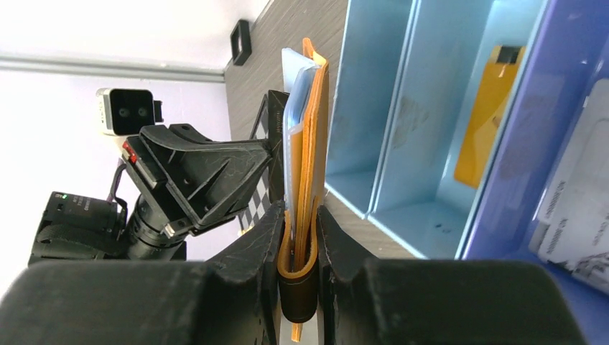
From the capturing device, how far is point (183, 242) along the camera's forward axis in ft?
1.06

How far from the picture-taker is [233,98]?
2.468 ft

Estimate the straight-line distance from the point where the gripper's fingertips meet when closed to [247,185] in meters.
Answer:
0.10

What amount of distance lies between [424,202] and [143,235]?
0.829 ft

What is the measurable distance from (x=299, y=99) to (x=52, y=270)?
0.10 metres

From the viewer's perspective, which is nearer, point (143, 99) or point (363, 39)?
point (363, 39)

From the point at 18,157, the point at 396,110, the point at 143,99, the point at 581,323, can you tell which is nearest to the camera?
the point at 581,323

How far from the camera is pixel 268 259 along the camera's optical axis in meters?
0.08

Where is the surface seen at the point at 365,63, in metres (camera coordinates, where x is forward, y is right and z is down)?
(0.271, 0.052, -0.096)

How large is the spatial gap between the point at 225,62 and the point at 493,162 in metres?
0.78

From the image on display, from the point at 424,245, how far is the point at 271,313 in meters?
0.16

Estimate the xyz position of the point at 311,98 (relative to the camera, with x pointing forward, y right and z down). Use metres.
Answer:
(0.116, 0.002, -0.028)

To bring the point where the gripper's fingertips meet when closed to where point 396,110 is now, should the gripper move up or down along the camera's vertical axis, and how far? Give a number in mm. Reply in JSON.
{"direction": "up", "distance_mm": 60}

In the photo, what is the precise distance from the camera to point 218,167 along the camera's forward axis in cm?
24.3

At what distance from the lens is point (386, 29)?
0.878 feet

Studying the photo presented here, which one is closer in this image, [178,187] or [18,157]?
[178,187]

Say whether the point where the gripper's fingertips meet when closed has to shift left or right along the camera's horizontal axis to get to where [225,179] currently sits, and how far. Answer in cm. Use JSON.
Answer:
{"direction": "left", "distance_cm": 6.0}

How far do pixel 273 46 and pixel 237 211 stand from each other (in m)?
0.37

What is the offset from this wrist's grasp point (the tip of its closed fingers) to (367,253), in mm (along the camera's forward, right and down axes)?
(-65, 20, 5)

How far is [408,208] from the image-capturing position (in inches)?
9.84

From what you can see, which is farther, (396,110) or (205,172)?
(205,172)

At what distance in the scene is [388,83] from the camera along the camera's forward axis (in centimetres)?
29.0

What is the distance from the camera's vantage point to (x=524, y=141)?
0.524 feet

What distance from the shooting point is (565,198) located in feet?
0.59

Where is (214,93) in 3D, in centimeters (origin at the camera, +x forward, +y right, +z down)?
(85.8, -25.5, -22.0)

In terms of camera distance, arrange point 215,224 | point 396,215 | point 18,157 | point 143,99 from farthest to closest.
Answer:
point 18,157 > point 143,99 > point 215,224 > point 396,215

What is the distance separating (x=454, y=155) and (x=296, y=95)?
0.18 m
